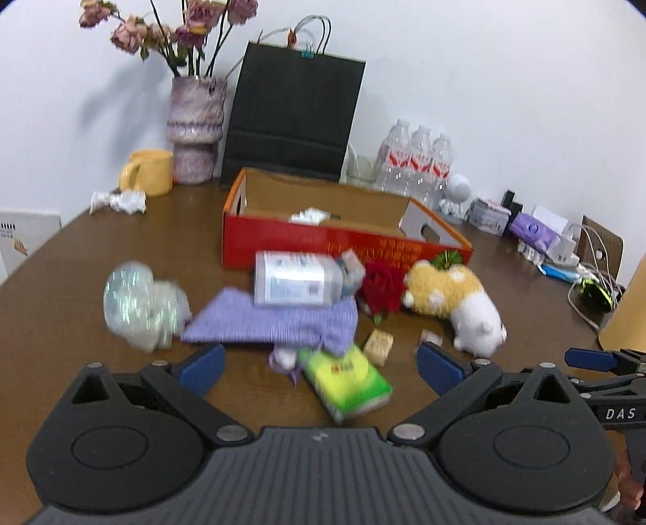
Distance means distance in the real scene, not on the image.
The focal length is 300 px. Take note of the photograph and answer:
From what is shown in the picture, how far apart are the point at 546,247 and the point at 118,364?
86.8cm

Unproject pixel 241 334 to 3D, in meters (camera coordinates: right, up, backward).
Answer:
(-0.062, -0.049, -0.224)

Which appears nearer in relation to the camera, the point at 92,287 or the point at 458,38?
the point at 92,287

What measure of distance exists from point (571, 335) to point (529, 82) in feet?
2.560

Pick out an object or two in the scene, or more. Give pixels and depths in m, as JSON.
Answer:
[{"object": "yellow mug", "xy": [147, 172], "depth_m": 0.487}, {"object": "green tissue pack", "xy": [347, 377], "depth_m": 0.221}, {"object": "purple cloth", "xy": [274, 318], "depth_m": 0.249}, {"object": "yellow-and-white plush", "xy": [456, 301], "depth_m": 0.323}, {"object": "black paper bag", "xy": [291, 120], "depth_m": 0.575}, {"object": "red cardboard box", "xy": [323, 246], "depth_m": 0.349}]

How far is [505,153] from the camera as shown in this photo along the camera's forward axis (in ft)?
2.507

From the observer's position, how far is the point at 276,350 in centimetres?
24.3

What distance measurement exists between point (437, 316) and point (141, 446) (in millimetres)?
347

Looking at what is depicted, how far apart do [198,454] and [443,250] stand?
38.2cm

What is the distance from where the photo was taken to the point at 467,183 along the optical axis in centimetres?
73.9

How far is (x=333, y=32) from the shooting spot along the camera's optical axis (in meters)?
0.566

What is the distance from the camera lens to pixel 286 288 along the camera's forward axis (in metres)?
0.282

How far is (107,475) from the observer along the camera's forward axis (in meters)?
0.036

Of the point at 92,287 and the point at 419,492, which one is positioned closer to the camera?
the point at 419,492

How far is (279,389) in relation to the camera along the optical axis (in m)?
0.224

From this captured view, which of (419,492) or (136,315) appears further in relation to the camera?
(136,315)

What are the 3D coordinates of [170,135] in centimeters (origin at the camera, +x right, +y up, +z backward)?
(-32.7, 29.0, -54.5)

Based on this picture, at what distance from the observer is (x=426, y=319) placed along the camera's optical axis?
0.344m
